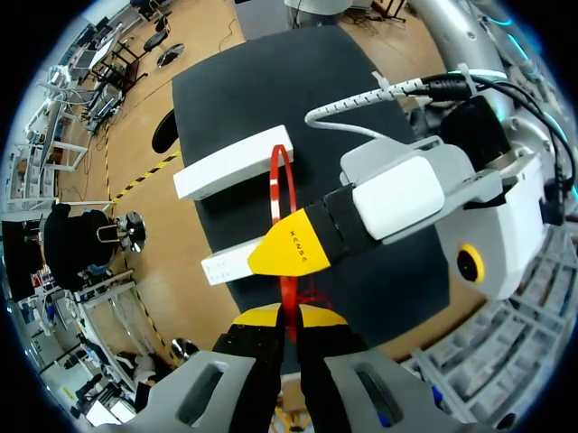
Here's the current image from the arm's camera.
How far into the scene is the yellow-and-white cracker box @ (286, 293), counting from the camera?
I can't find the yellow-and-white cracker box in this picture.
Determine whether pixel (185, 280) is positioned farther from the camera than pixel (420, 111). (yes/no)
yes
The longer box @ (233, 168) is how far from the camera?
roughly 37.3 cm
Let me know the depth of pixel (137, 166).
roughly 125.5 cm
